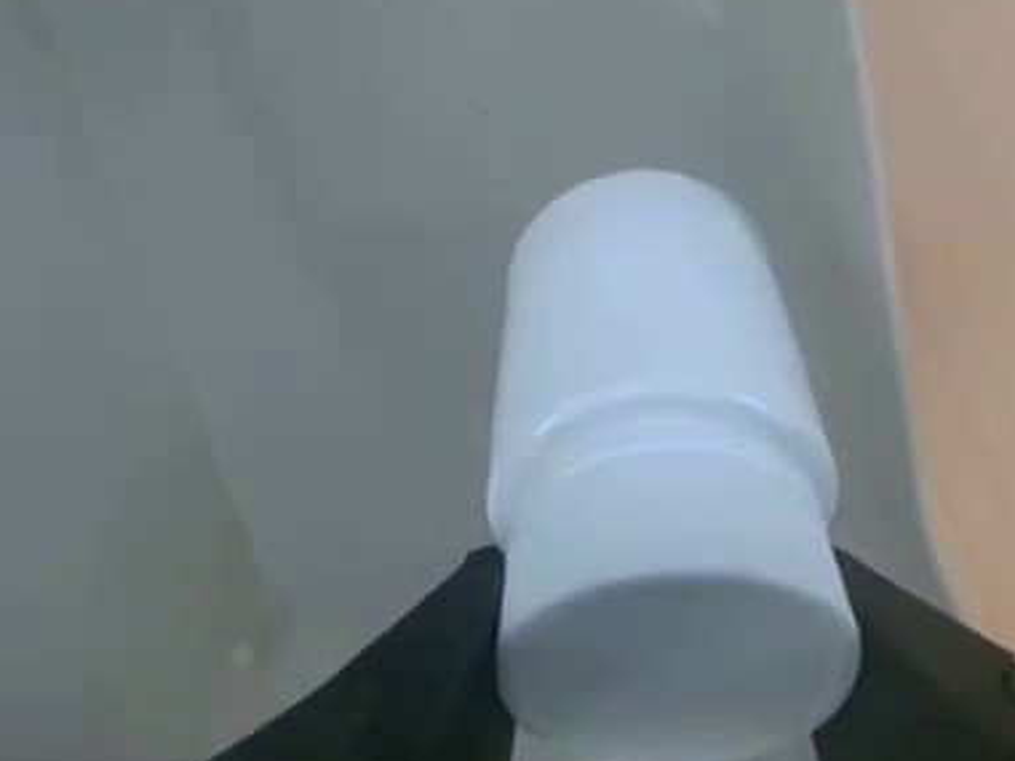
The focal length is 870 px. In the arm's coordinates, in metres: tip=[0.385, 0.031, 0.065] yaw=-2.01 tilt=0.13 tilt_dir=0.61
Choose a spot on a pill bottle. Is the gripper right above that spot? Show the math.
Pill bottle: at (661, 473)
Spot straight below the gripper: (631, 590)
Error right in the picture ≈ 0.002 m
Error up in the picture ≈ 0.023 m
Picture right, in the arm's axes = (cos(yaw), sin(yaw)) = (cos(-2.01), sin(-2.01)) = (-0.425, -0.905)
Picture up, in the arm's axes = (-sin(yaw), cos(yaw)) = (0.905, -0.425)
Move = error right · picture right + error up · picture up = 0.002 · (-0.425, -0.905) + 0.023 · (0.905, -0.425) = (0.020, -0.012) m
Target = tip + move = (0.385, 0.031) + (0.020, -0.012) = (0.405, 0.019) m
Distance to move = √(0.020² + (-0.012)²) = 0.023 m
Lined up (within 0.02 m)? 0.023 ≥ 0.02, so no
